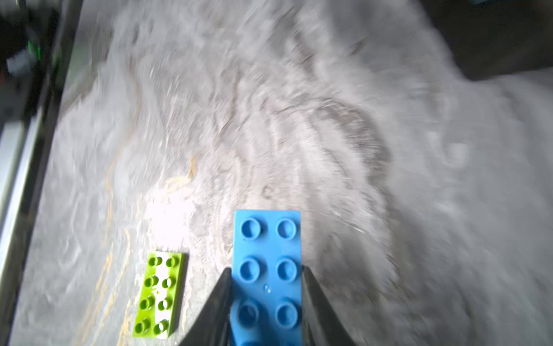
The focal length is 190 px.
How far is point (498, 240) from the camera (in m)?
0.205
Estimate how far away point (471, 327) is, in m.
0.180
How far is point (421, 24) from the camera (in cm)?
30.2
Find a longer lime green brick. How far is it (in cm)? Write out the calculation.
Location: (156, 317)
Edges: (141, 291), (177, 299)
Size in pixels = √((177 − 141)² + (299 − 291)²) = 37 px
True size ≈ 3.4 cm
Distance = focal length × true size / size in pixels = 190 × 3.4 / 37 = 17.5 cm
